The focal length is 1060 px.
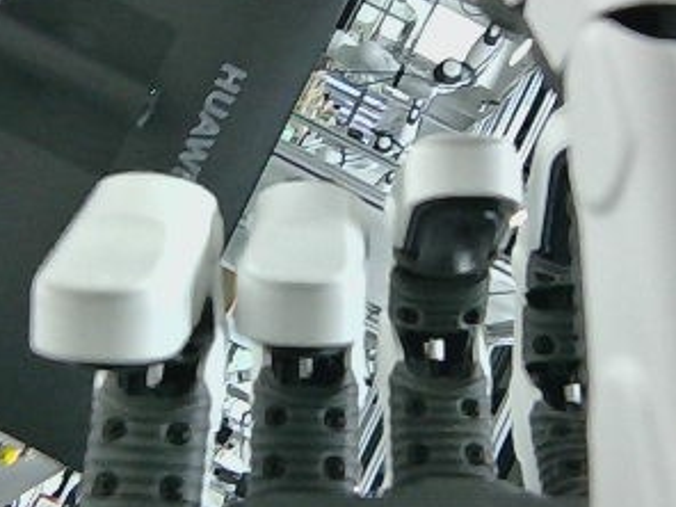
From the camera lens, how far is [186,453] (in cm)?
16.6

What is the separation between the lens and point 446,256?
19.2cm

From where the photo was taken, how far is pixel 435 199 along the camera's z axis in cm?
18.7

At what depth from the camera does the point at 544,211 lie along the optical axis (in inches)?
6.98

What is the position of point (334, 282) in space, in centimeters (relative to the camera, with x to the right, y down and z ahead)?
(-0.1, 0.5, 17.2)

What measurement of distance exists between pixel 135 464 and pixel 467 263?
0.069m

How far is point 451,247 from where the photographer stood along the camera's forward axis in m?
0.191

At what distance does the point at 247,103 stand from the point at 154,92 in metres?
0.086

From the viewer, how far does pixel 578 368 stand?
0.606 ft

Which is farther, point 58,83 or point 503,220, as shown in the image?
point 58,83

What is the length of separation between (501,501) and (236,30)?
26.52 inches

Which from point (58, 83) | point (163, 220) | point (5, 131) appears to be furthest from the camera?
point (5, 131)

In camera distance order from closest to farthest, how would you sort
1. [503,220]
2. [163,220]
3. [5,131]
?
1. [163,220]
2. [503,220]
3. [5,131]

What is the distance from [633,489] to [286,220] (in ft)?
0.324

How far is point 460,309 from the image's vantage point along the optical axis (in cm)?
19.5

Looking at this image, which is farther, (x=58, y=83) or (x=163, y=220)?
(x=58, y=83)

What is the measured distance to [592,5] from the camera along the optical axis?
0.111 m

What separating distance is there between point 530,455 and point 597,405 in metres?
0.088

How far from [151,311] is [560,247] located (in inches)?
2.72

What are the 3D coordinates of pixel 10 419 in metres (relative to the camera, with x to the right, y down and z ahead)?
(-0.246, 0.124, 0.798)

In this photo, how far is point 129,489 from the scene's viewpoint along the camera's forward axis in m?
0.161

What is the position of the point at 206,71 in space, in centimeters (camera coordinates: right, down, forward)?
(-9.7, -13.4, 77.4)

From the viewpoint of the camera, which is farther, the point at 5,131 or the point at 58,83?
the point at 5,131
